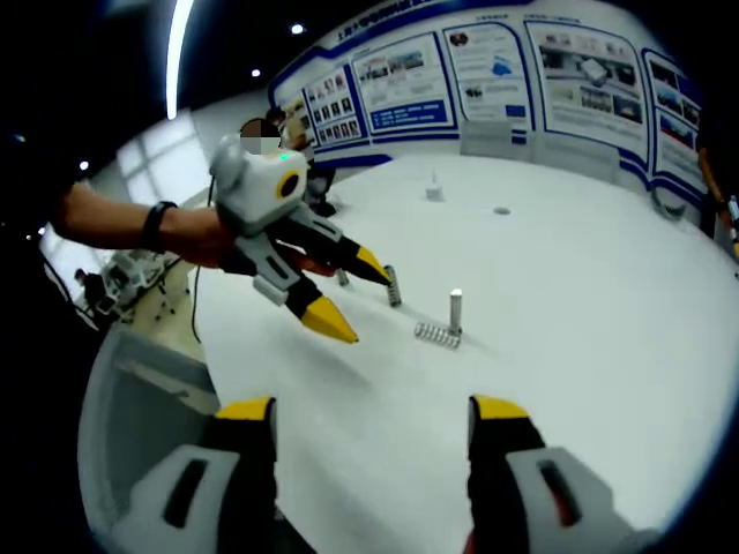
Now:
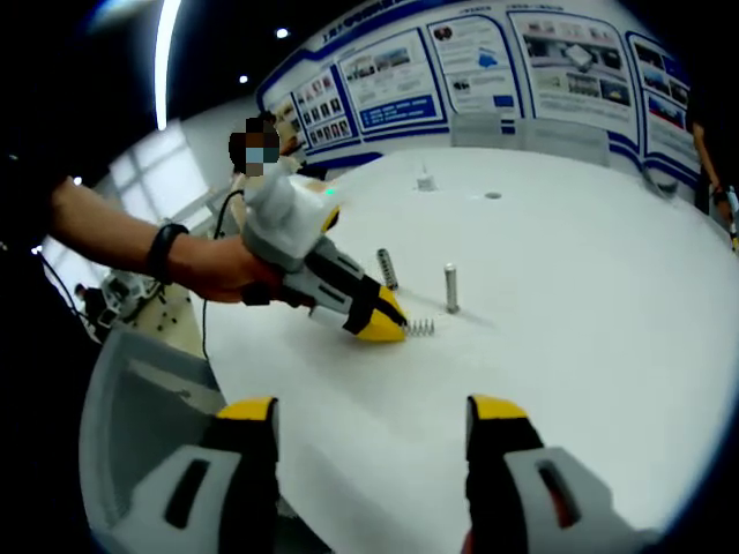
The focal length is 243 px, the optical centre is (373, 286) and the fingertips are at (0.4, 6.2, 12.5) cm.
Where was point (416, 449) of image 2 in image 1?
[414, 460]
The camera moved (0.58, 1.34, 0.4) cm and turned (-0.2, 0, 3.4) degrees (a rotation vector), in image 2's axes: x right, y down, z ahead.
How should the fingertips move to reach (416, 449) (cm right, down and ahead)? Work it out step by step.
Match in image 1: (414, 460)
Lens distortion: too large to triangulate
Estimated depth ≈ 15.5 cm
Right of the camera ≈ 3.3 cm
Down from the camera ≈ 12.7 cm
From the fingertips = (right, down, depth) - fingertips = (3.3, 12.7, 15.5) - (0.4, 6.2, 12.5) = (2.9, 6.5, 3.0) cm
If I closed now, would that point be between the fingertips? no
